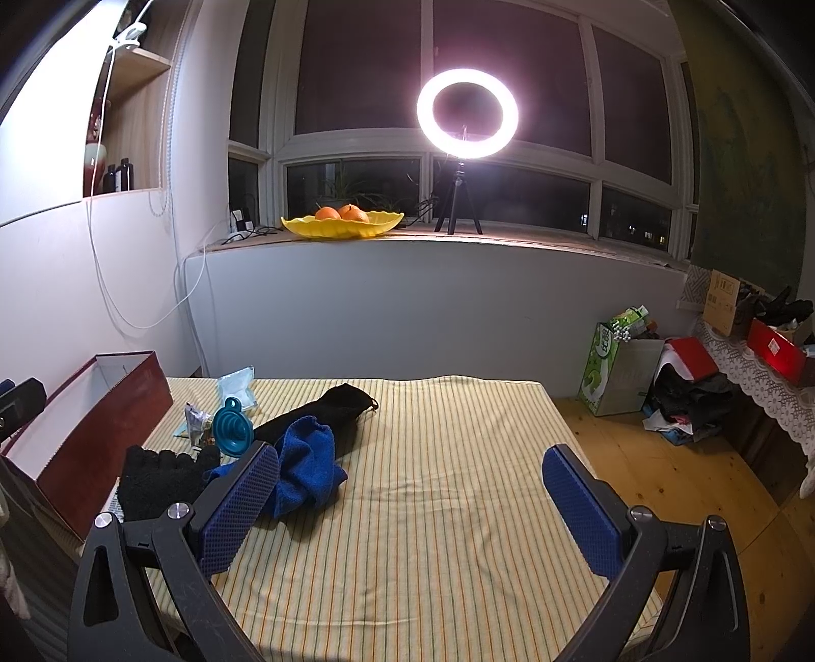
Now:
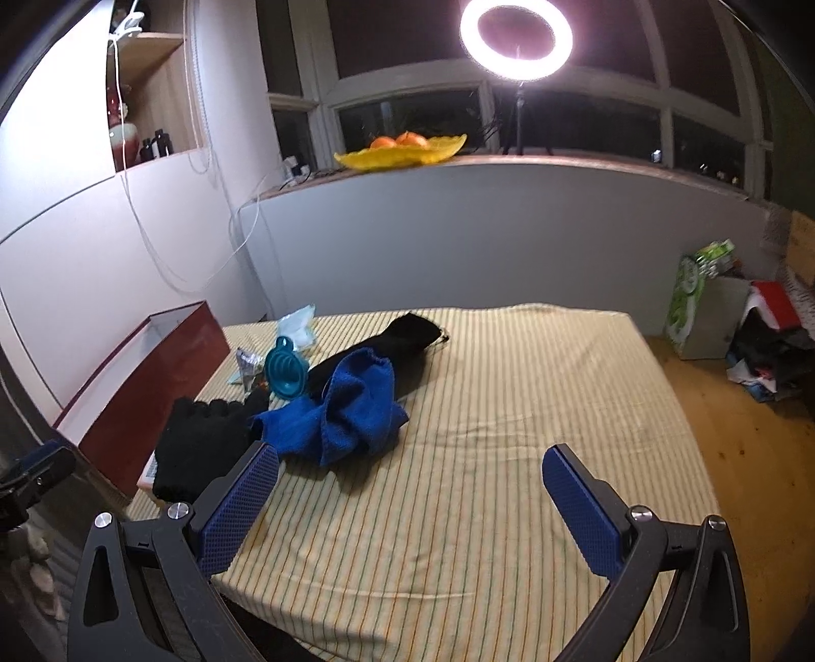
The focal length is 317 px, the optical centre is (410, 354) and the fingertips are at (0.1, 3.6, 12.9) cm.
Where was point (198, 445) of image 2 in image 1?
[159, 493]
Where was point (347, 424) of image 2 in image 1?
[296, 481]
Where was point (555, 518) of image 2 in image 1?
[480, 554]
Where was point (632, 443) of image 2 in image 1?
[542, 492]
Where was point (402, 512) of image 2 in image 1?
[347, 556]
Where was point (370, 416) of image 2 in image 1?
[315, 475]
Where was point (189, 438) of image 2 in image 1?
[146, 487]
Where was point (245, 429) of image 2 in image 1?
[202, 482]
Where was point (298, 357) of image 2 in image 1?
[244, 417]
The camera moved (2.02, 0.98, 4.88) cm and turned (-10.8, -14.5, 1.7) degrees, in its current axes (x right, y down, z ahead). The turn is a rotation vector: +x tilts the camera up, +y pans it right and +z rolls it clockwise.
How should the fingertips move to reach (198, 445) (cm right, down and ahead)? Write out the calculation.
Match in image 1: (159, 493)
Lens distortion: too large to triangulate
Depth by eye ≈ 22.9 cm
Right of the camera ≈ -19.0 cm
Down from the camera ≈ 8.2 cm
Offset = (right, down, depth) − fingertips = (-19.0, 8.2, 22.9) − (0.1, 3.6, 12.9) = (-19.1, 4.6, 10.0) cm
If I closed now, would that point be between the fingertips? no
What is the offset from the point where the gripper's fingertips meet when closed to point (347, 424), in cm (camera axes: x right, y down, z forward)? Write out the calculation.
Match in image 1: (296, 481)
Lens distortion: too large to triangulate
Depth by eye ≈ 24.9 cm
Right of the camera ≈ -5.1 cm
Down from the camera ≈ 5.7 cm
Offset = (right, down, depth) − fingertips = (-5.1, 5.7, 24.9) − (0.1, 3.6, 12.9) = (-5.2, 2.1, 12.0) cm
If I closed now, would that point be between the fingertips? no
